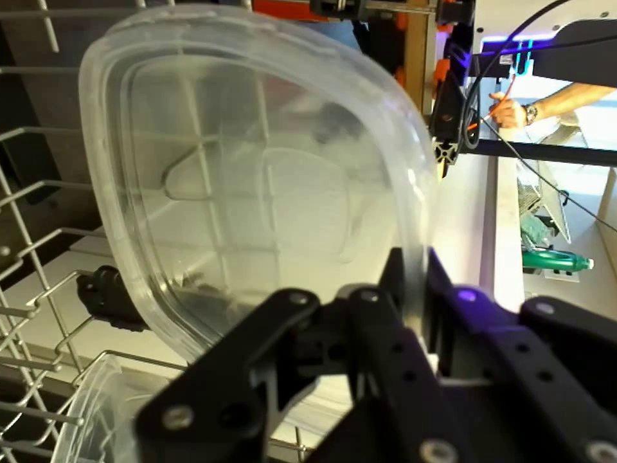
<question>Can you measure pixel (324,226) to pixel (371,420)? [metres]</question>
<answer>0.135 m</answer>
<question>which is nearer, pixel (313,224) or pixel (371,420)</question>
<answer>pixel (371,420)</answer>
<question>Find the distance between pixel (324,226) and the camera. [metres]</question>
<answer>0.216 m</answer>
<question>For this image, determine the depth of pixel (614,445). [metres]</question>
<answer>0.069 m</answer>
